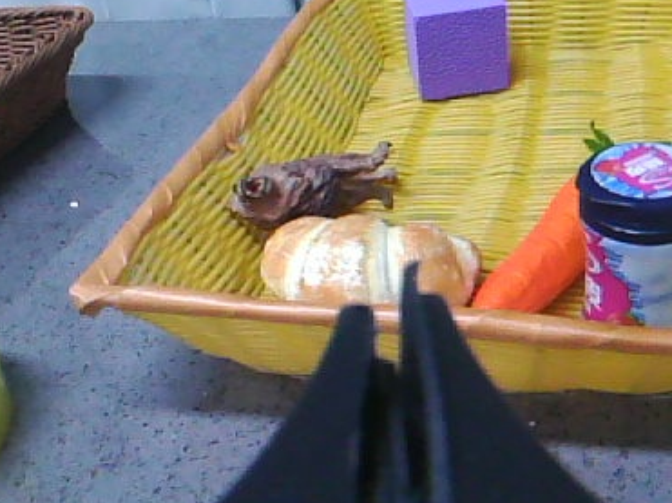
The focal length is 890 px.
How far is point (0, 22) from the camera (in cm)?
69.3
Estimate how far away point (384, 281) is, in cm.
35.1
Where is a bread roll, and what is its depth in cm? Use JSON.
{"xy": [368, 261], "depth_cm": 35.8}
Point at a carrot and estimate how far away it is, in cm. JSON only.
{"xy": [533, 248], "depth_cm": 39.0}
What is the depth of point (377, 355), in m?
0.10
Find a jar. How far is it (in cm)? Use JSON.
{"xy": [642, 234], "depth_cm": 32.6}
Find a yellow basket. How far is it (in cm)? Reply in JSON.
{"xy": [529, 337], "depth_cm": 30.4}
